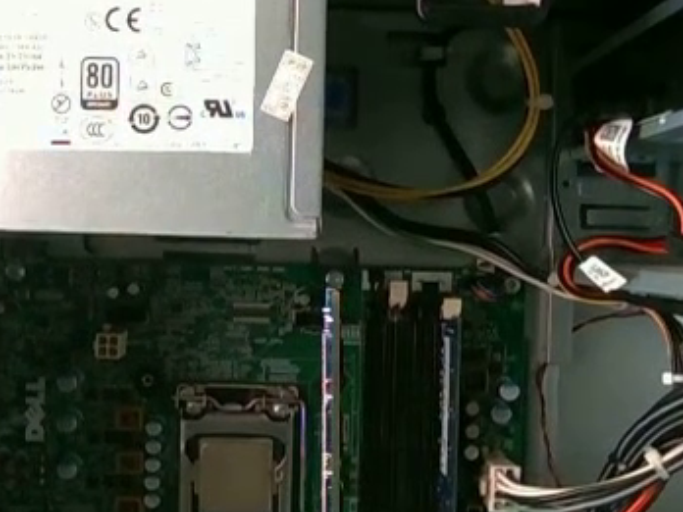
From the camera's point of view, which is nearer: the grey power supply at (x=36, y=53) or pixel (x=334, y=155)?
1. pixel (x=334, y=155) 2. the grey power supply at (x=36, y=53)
2
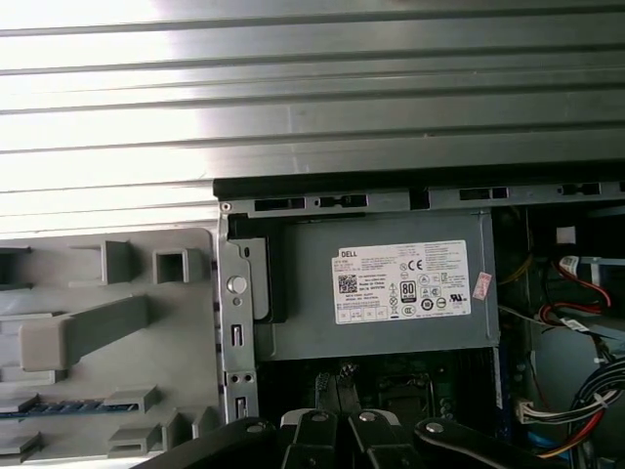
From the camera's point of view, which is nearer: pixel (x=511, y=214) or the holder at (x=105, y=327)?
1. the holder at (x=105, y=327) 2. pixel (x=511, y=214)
1
